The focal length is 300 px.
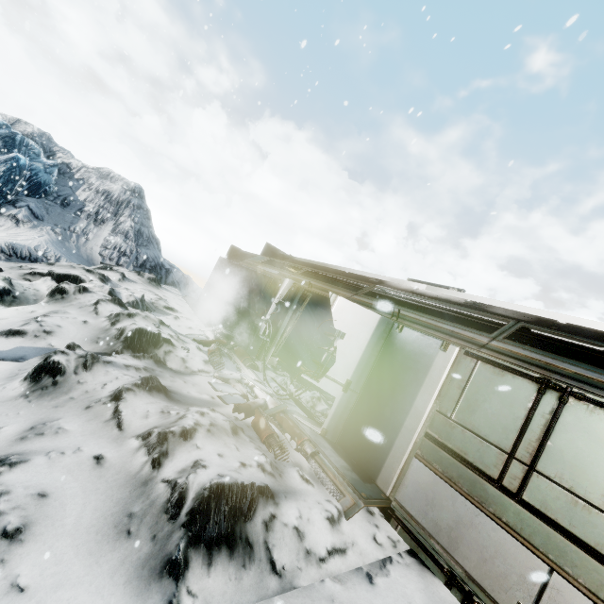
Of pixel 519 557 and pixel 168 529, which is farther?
pixel 519 557

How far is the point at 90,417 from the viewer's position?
4.12 metres

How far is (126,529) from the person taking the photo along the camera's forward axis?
116 inches

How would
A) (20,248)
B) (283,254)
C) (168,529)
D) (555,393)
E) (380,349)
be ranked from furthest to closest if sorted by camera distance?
(283,254), (20,248), (380,349), (555,393), (168,529)

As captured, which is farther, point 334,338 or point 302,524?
point 334,338

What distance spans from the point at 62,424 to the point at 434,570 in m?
5.18

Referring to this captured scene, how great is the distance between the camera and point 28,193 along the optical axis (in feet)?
48.0

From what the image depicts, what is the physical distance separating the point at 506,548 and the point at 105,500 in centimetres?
449

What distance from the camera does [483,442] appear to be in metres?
4.06

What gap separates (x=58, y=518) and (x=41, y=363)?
2.79m

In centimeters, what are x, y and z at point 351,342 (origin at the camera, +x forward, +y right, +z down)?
(618, 101, 82)

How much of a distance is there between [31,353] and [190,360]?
297cm

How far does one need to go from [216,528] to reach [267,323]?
19.6 ft

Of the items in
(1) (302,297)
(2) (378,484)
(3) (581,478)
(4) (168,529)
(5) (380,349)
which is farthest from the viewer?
(1) (302,297)

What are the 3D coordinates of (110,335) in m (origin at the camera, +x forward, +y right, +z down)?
(6.91, -4.37, 0.77)

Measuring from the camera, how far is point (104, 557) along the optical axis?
2.73 metres

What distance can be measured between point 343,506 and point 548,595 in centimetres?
232

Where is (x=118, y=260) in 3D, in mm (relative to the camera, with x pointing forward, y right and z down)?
(15969, -9706, -2171)

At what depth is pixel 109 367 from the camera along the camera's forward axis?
5.21 meters

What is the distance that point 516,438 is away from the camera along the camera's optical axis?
381 centimetres

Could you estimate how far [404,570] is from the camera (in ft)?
12.5

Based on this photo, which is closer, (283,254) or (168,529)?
(168,529)

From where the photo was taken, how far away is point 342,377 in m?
6.13
